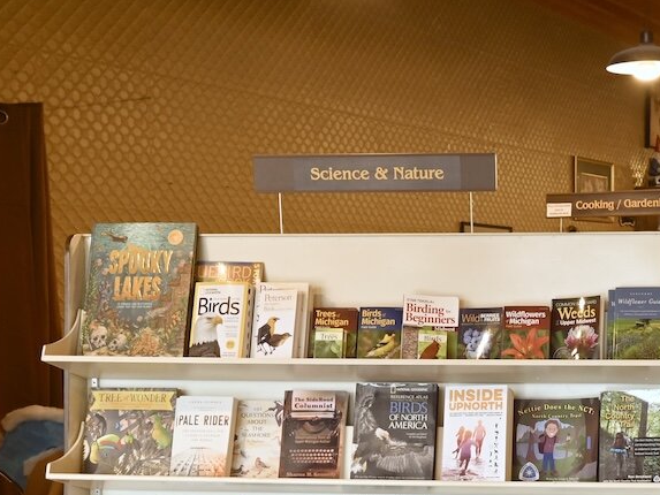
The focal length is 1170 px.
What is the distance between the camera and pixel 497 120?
9525 mm

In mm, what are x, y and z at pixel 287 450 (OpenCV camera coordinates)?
(-120, 586, 3415)

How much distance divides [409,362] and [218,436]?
0.64 m

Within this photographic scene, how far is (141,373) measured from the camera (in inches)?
144

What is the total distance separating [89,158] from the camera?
623cm

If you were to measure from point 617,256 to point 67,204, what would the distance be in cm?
345

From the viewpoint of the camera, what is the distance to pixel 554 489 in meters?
3.12

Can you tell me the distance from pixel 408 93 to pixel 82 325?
5226 mm

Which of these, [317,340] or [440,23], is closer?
[317,340]

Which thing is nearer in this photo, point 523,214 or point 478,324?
point 478,324

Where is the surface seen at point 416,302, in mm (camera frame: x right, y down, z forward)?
(251, 158, 3410)

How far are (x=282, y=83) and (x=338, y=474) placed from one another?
4.43m

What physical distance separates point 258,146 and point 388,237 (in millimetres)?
3771

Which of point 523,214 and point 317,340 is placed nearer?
point 317,340

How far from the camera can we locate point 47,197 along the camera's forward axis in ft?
19.5

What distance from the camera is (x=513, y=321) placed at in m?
3.32

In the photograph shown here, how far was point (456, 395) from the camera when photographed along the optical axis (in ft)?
10.9

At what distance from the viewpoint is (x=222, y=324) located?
353 centimetres

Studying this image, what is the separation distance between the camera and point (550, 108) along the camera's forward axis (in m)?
10.2

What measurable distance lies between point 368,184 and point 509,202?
20.9ft

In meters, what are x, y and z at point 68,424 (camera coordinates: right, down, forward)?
(-0.76, 0.53, 3.64)
